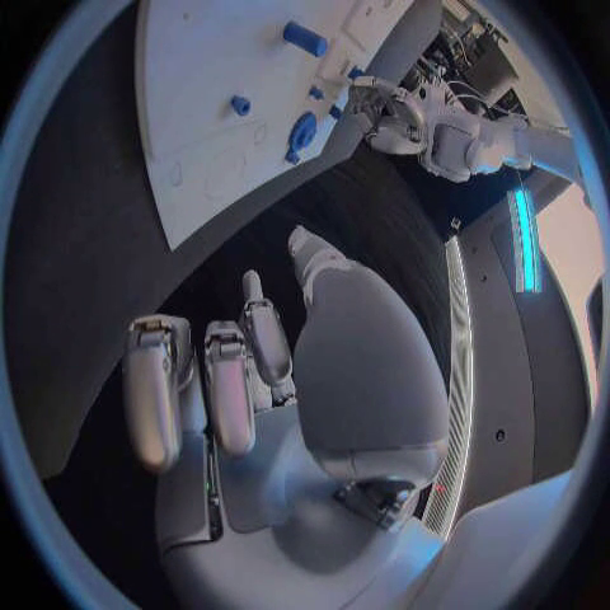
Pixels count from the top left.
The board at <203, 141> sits 11.9 cm from the camera.
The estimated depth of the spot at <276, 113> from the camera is 16.6 cm.
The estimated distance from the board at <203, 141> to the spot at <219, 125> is 2.0 cm.
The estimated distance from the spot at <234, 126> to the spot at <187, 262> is 17.9 cm.
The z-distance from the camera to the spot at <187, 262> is 23.6 cm.
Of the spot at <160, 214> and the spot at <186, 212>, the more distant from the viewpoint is the spot at <186, 212>.
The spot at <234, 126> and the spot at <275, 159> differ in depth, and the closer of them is the spot at <234, 126>.
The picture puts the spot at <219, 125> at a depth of 11.8 cm.
